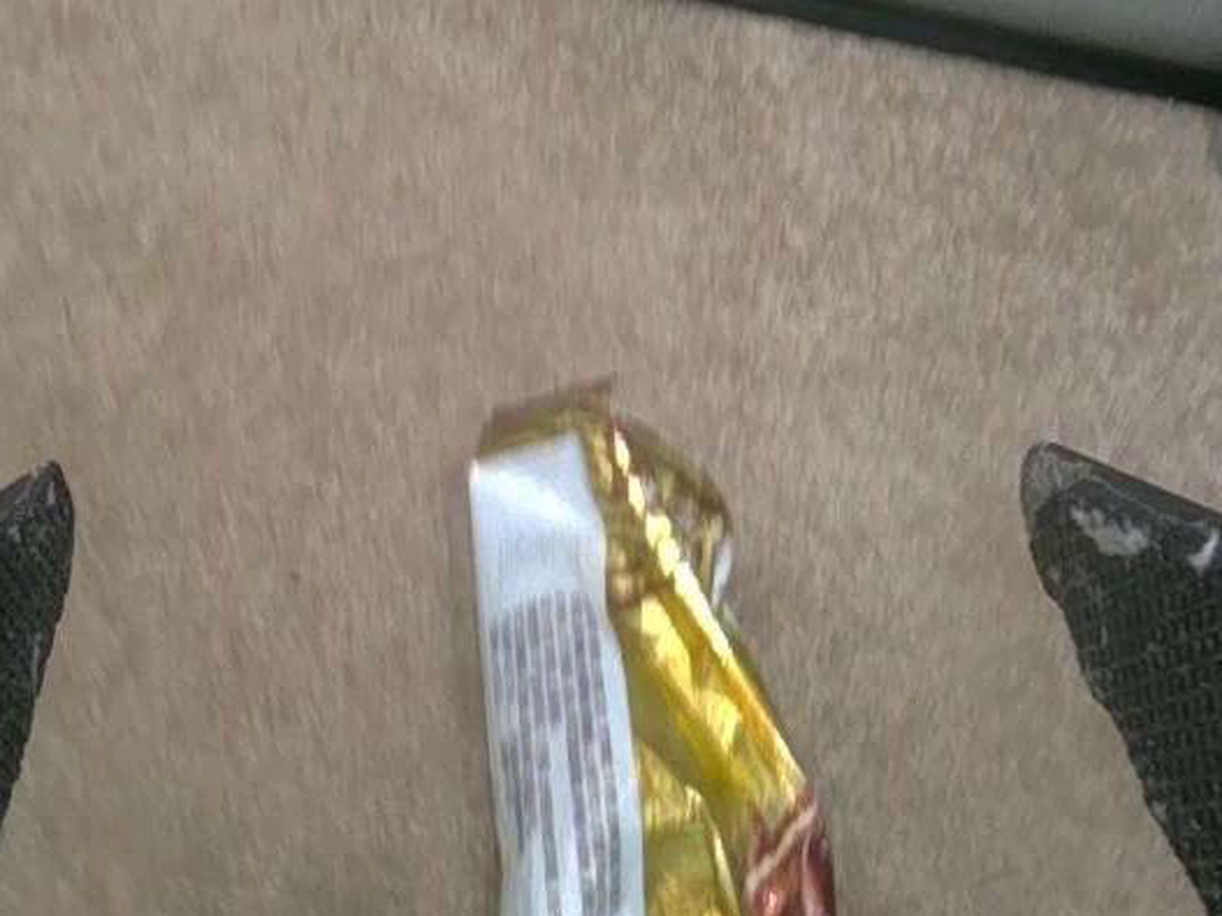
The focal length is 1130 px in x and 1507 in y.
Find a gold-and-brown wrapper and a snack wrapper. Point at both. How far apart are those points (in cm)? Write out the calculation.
Gold-and-brown wrapper: at (740, 896), depth ≈ 20.6 cm
Snack wrapper: at (664, 838), depth ≈ 21.3 cm
Difference in the image plane ≈ 1.4 cm
Depth difference = 21.3 - 20.6 = 0.7 cm
Straight-line distance = √(difference in the image plane² + depth difference²) = √(1.4² + 0.7²) = 1.6 cm
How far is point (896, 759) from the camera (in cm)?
26.5
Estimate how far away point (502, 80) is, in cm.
37.5
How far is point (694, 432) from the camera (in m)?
0.310
